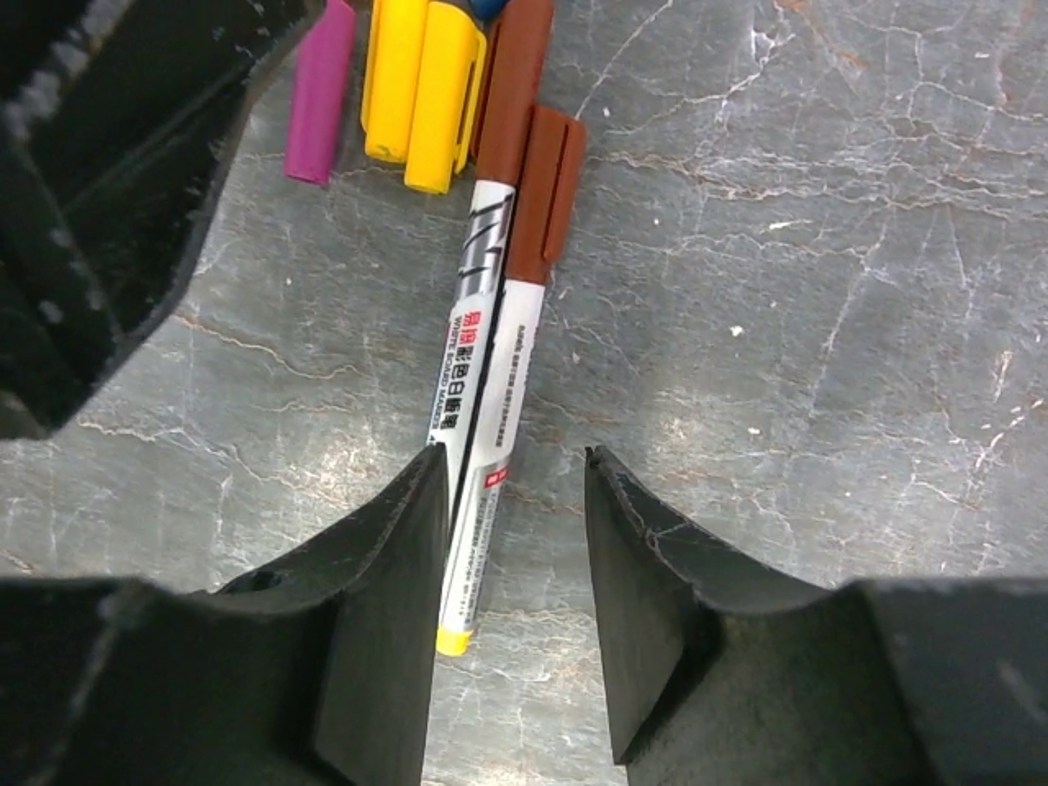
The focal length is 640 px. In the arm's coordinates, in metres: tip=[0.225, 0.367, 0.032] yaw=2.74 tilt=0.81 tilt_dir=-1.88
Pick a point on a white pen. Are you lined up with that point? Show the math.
White pen: at (487, 313)
Spot straight below the gripper: (523, 453)
Offset right in the picture: about -0.008 m
Offset up in the picture: about 0.036 m
Picture right, in the arm's axes = (cos(yaw), sin(yaw)) = (cos(2.74), sin(2.74)) = (-0.920, 0.391)
Picture up, in the arm's axes = (-sin(yaw), cos(yaw)) = (-0.391, -0.920)
Move = offset right * picture right + offset up * picture up = -0.008 * (-0.920, 0.391) + 0.036 * (-0.391, -0.920) = (-0.007, -0.036) m
Goal = tip + move = (0.225, 0.367) + (-0.007, -0.036) = (0.218, 0.331) m
Distance to move = sqrt((-0.007)^2 + (-0.036)^2) = 0.037 m
Lined up (within 0.02 m)? 0.037 >= 0.02, so no
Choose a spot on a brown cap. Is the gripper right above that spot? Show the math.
Brown cap: at (516, 56)
Spot straight below the gripper: (523, 453)
Offset right in the picture: about 0.000 m
Offset up in the picture: about 0.095 m
Picture right, in the arm's axes = (cos(yaw), sin(yaw)) = (cos(2.74), sin(2.74)) = (-0.920, 0.391)
Picture up, in the arm's axes = (-sin(yaw), cos(yaw)) = (-0.391, -0.920)
Move = offset right * picture right + offset up * picture up = 0.000 * (-0.920, 0.391) + 0.095 * (-0.391, -0.920) = (-0.037, -0.087) m
Goal = tip + move = (0.225, 0.367) + (-0.037, -0.087) = (0.188, 0.280) m
Distance to move = sqrt((-0.037)^2 + (-0.087)^2) = 0.095 m
Lined up (within 0.02 m)? 0.095 >= 0.02, so no
